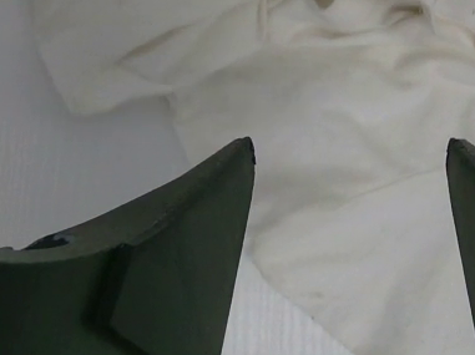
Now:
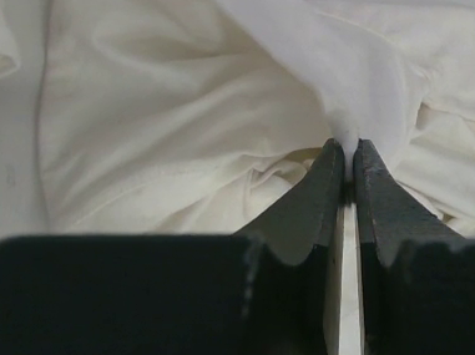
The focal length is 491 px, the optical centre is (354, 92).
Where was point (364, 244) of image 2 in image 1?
on the gripper
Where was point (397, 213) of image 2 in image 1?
on the gripper
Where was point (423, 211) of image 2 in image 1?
on the gripper
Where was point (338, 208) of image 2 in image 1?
on the gripper
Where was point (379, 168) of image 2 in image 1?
on the gripper
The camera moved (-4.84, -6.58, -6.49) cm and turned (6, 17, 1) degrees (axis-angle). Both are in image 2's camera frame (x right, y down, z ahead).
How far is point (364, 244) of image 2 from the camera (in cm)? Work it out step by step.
Same point in image 1: it moves with the camera, so can't triangulate
Estimated depth ≈ 7.5 cm
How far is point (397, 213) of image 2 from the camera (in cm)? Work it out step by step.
Same point in image 1: it moves with the camera, so can't triangulate
Estimated depth ≈ 8.8 cm
